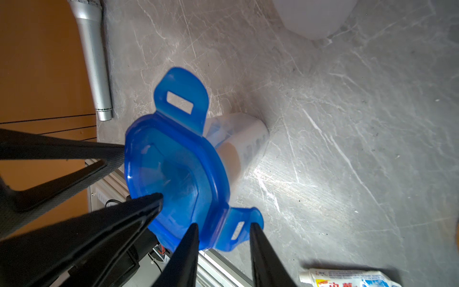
### Moving forward 4cm along where it's aimed, does the hand stay short of the blue lid at (172, 162)? Write 1 for yes and 0 for no.
0

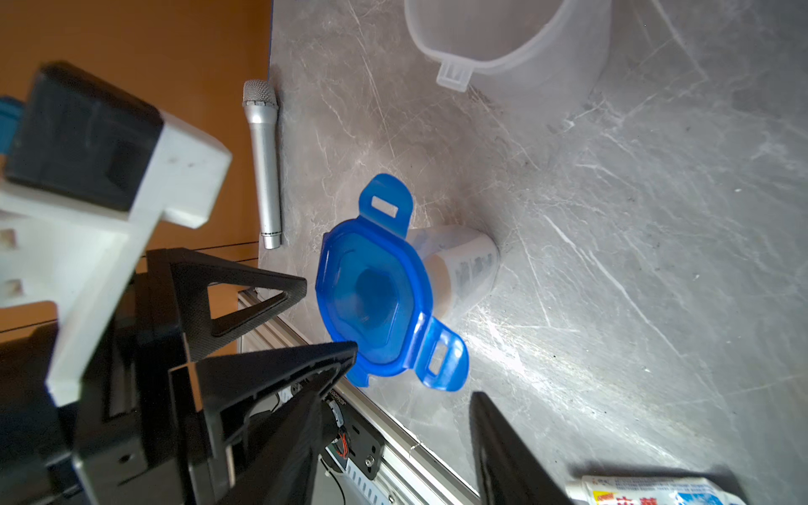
### Moving forward 10cm along where it's aimed, does the hand stay short of the blue lid at (374, 290)? Write 1 for yes and 0 for no.
0

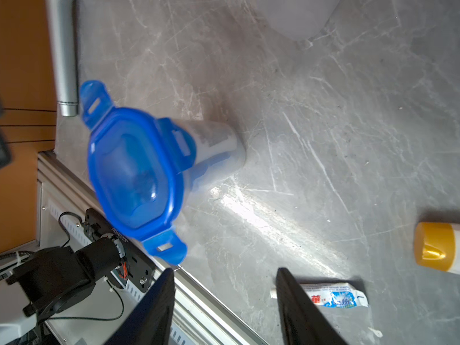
### Moving forward 2cm along where it's aimed, does the hand stay short of the bottle at (454, 248)? Write 1 for yes and 0 for no.
1

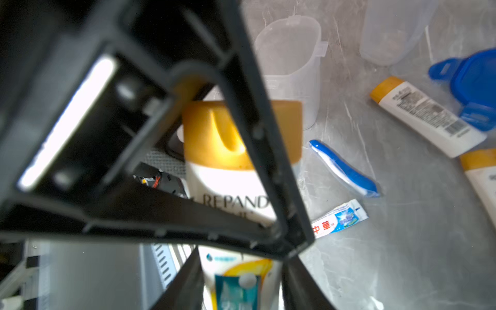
### Moving forward 5cm along where it's aimed, does the hand stay short of the toothpaste tube at (347, 214)? Write 1 for yes and 0 for no.
1

